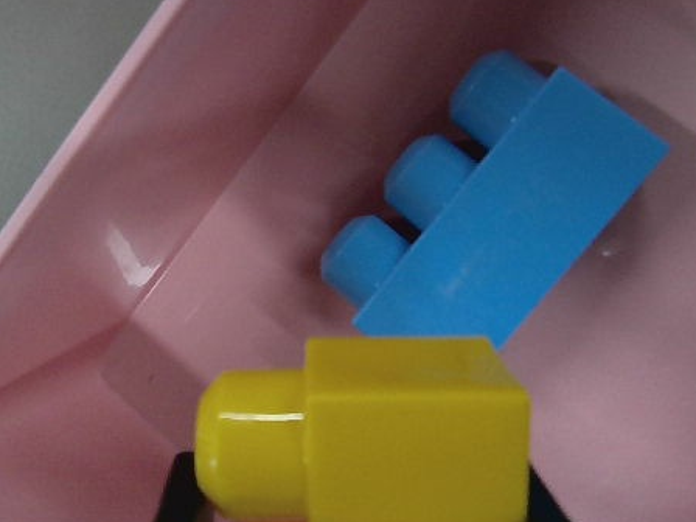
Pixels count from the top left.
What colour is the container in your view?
The container is pink.
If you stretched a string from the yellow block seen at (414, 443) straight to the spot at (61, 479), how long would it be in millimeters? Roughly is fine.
137 mm
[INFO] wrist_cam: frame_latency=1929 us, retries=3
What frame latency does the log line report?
1929 us
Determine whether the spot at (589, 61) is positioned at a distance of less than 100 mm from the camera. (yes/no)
no
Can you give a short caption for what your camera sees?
A yellow toy block is held above a pink container with a blue toy block inside.
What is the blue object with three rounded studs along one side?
It is a toy building block.
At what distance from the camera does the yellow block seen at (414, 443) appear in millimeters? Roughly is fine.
125 mm
